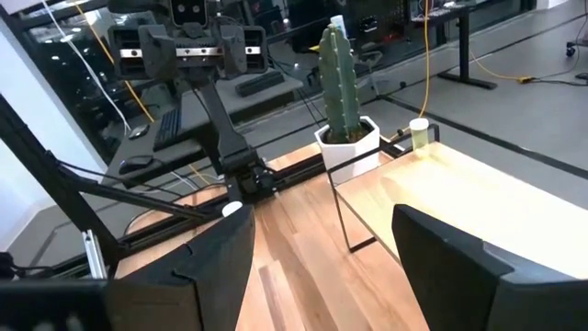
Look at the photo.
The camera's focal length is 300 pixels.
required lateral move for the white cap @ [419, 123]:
right
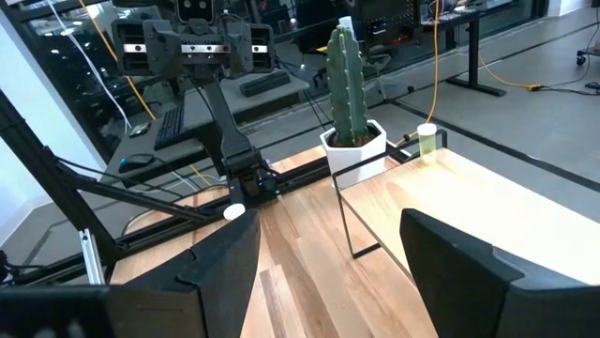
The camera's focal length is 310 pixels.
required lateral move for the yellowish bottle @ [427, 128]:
right
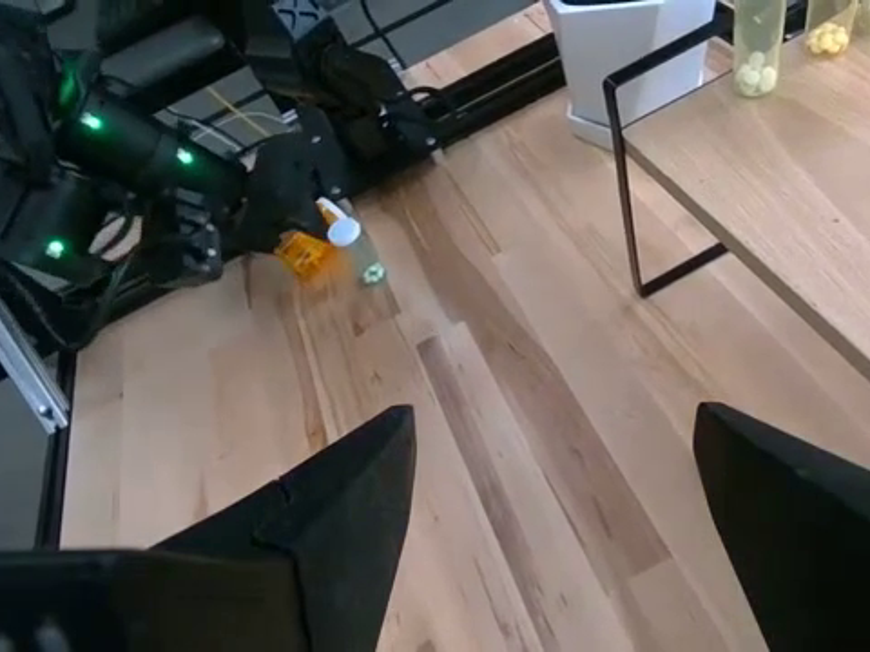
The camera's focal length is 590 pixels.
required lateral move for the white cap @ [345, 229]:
left
